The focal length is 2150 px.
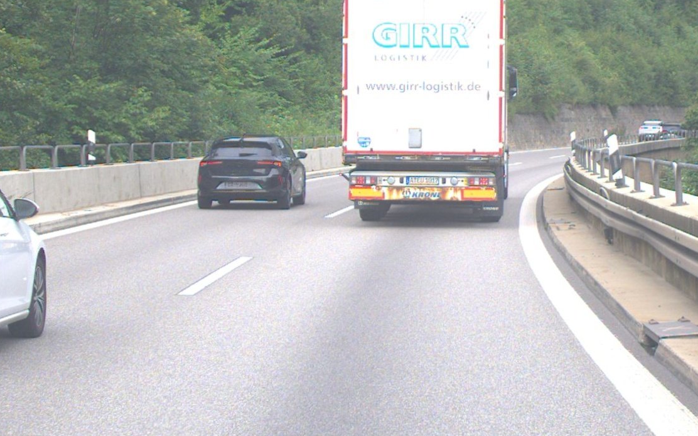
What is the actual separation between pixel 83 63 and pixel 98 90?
1.54 metres

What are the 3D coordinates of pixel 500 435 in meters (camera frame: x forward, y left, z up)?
(10.96, -0.77, -1.10)

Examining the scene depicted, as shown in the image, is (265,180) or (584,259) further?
(265,180)

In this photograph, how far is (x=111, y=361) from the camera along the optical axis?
14.3 meters

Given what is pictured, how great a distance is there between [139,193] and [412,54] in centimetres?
1078

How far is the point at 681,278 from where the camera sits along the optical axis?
20.2 m

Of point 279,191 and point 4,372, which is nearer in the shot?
point 4,372

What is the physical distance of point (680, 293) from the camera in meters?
18.7

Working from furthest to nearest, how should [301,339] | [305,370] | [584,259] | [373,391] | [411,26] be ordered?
1. [411,26]
2. [584,259]
3. [301,339]
4. [305,370]
5. [373,391]

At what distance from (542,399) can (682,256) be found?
8039mm

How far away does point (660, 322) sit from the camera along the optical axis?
53.0 ft

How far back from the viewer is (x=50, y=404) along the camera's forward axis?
1207 cm

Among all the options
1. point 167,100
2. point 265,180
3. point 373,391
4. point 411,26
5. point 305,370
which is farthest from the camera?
point 167,100

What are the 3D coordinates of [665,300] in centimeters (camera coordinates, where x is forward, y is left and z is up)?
(1804, -266, -69)

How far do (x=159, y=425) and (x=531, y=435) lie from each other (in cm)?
193

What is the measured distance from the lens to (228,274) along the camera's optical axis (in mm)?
22476

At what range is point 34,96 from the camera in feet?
153

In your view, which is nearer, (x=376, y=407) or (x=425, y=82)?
(x=376, y=407)

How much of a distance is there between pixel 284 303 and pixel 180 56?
129ft

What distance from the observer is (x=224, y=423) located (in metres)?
11.4

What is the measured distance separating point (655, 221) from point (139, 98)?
34.5m

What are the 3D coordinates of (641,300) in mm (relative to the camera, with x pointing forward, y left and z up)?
(18188, -2472, -698)

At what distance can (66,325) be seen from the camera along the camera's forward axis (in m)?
16.8
